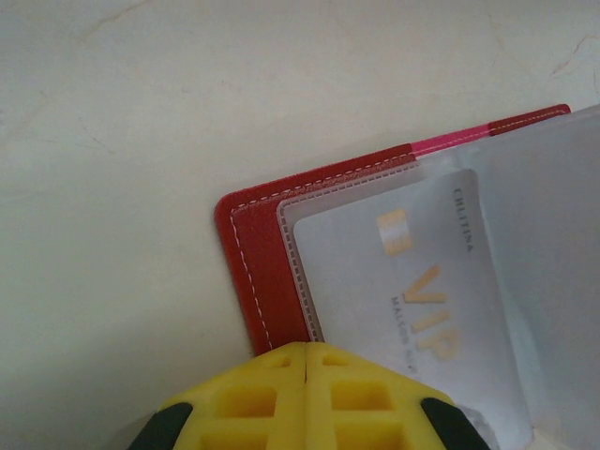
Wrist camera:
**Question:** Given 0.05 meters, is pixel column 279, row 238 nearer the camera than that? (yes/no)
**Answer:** No

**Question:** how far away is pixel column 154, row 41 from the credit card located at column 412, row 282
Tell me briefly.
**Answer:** Roughly 0.085 meters in a straight line.

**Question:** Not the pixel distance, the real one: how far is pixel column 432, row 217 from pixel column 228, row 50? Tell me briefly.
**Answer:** Roughly 0.069 meters in a straight line.

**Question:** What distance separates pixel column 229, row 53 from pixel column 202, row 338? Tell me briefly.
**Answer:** About 0.066 meters apart.

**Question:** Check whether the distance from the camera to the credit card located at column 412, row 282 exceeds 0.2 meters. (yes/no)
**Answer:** No

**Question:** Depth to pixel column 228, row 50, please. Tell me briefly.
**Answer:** Around 0.084 meters.

